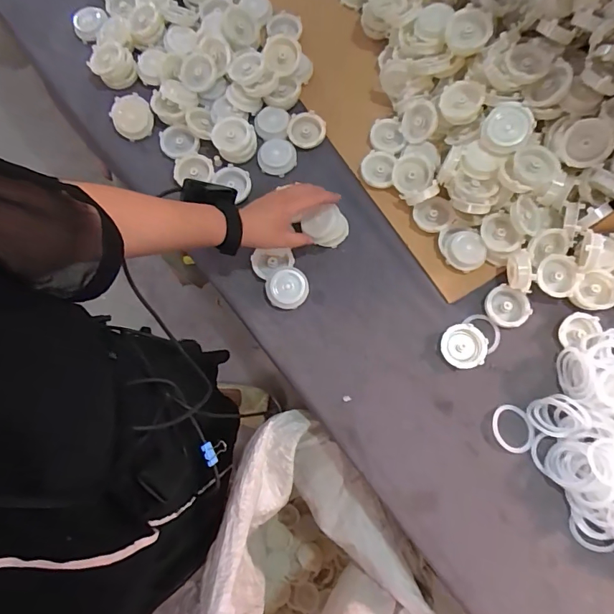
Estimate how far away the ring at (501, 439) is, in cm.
57.3
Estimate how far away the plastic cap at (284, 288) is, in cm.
61.4
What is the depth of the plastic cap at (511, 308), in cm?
61.0
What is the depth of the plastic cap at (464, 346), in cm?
59.1
